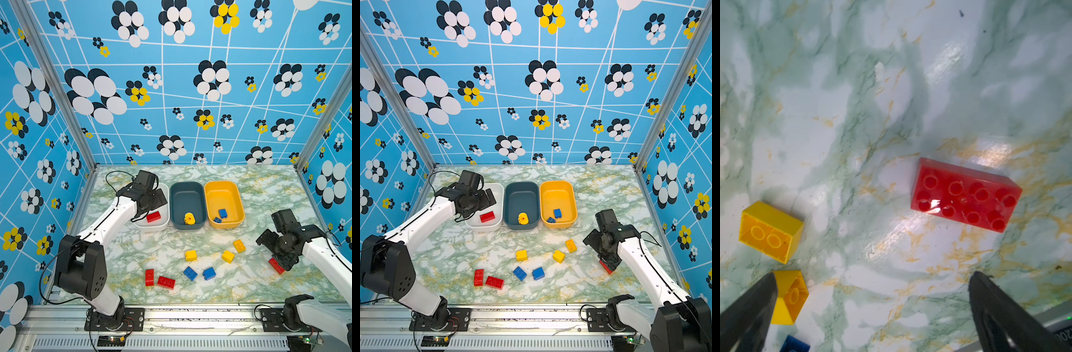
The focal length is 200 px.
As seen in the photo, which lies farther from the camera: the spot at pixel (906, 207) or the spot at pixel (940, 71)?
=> spot at pixel (906, 207)
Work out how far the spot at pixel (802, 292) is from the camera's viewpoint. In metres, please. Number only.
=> 0.198
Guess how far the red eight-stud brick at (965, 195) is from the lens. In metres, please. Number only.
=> 0.136
